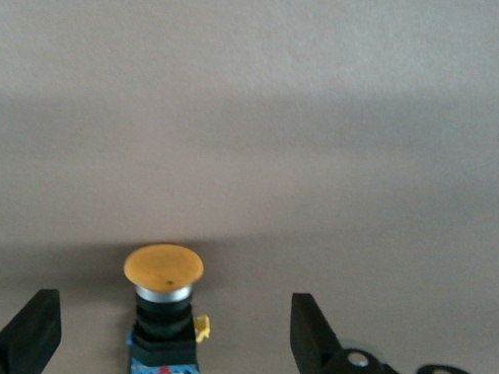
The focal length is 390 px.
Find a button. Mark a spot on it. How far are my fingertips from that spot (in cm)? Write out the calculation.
Where the fingertips would meet: pixel (176, 315), depth ≈ 16.4 cm
Button: pixel (163, 319), depth ≈ 19.1 cm
Forward = object depth - fingertip depth = 19.1 - 16.4 = 2.7 cm
Right of the fingertips ≈ -0.8 cm
Down from the fingertips ≈ 1.2 cm
Distance = √(forward² + right² + down²) = √(2.7² + (-0.8)² + 1.2²) = 3.1 cm
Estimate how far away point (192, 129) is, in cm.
20.2
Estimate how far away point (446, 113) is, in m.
0.217
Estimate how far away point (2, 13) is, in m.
0.181
